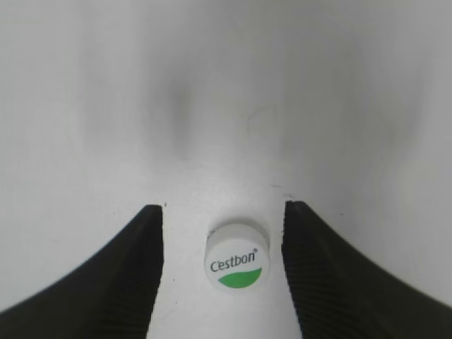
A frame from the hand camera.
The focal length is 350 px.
**Please check if the fingers are aligned to the white cap within 0.6 inches.**
No.

